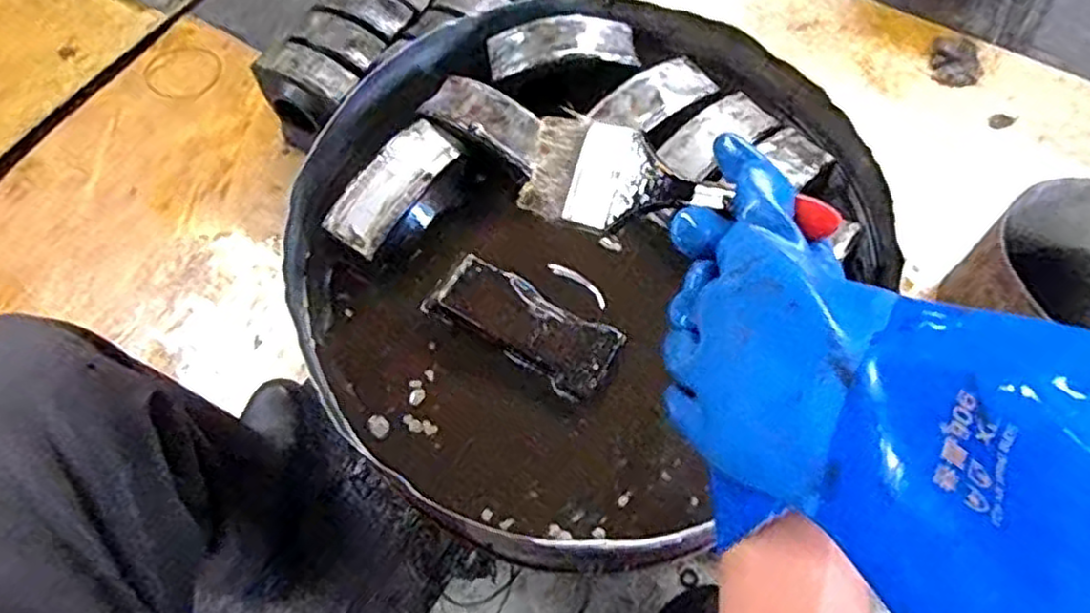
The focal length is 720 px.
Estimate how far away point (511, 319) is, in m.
0.673
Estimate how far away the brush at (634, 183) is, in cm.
46.9
